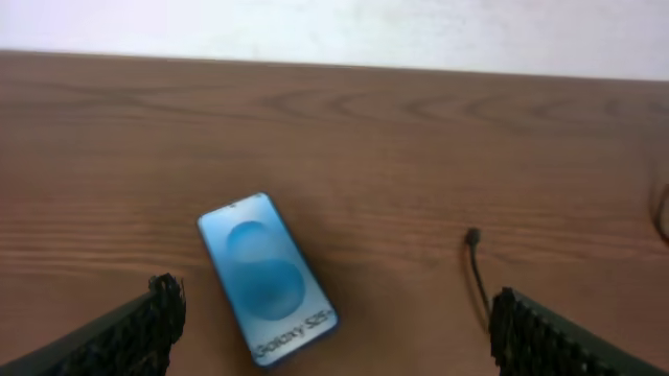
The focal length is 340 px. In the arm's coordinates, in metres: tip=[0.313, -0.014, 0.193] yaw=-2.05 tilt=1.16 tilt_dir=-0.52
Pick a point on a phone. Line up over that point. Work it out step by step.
Phone: pixel (266, 277)
Where the gripper would land: below the image
Error right in the image ≈ -0.042 m
Error up in the image ≈ 0.099 m
Image right, in the arm's axes = (cos(yaw), sin(yaw)) = (cos(-2.05), sin(-2.05)) = (-0.461, -0.887)
Image up, in the arm's axes = (-sin(yaw), cos(yaw)) = (0.887, -0.461)
Move = error right × image right + error up × image up = -0.042 × (-0.461, -0.887) + 0.099 × (0.887, -0.461) = (0.107, -0.008) m
Target = tip + move = (0.313, -0.014) + (0.107, -0.008) = (0.420, -0.022) m
Distance to move = √(0.107² + (-0.008)²) = 0.107 m
Lined up to begin with (within 0.02 m)? 0.107 ≥ 0.02, so no
